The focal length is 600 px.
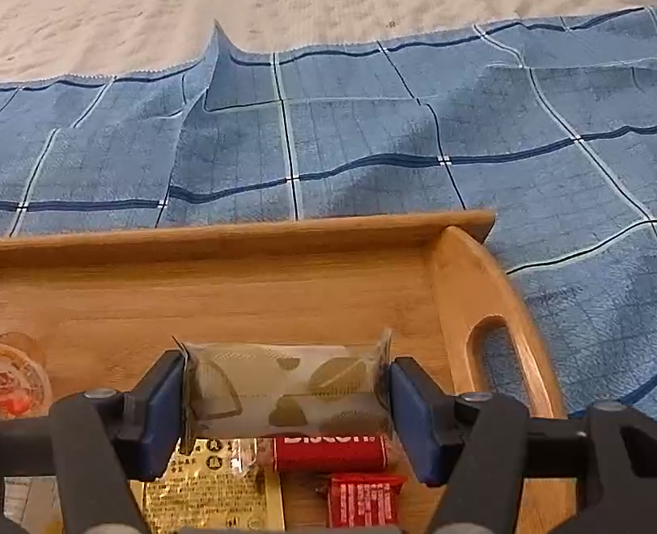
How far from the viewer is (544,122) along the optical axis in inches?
17.11

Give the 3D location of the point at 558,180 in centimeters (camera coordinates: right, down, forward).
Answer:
(15.6, -5.6, 38.5)

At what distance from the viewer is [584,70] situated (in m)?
0.48

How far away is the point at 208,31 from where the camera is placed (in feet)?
2.03

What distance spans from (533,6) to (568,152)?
31.5 cm

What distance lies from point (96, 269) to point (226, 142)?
0.14 m

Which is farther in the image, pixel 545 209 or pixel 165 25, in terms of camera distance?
pixel 165 25

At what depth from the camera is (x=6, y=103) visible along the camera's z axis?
51.4 centimetres

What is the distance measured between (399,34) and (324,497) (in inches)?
19.25

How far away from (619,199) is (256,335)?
0.24 meters

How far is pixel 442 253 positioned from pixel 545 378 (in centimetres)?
10.7

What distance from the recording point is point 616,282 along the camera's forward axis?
30.4 cm

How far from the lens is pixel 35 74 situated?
57.7cm

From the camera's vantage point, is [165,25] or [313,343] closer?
[313,343]

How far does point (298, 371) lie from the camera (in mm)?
137

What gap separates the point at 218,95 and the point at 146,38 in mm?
232

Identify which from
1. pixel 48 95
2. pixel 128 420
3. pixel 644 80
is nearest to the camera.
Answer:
pixel 128 420

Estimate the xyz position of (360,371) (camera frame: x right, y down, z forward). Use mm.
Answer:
(8, 24, 139)

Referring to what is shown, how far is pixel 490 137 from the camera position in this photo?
42.4cm

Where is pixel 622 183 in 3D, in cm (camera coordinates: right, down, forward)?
(19.9, -5.3, 37.1)

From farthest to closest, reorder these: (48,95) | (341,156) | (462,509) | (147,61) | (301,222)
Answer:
(147,61) > (48,95) > (341,156) > (301,222) > (462,509)

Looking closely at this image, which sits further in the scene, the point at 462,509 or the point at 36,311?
the point at 36,311

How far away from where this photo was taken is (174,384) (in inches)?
4.66
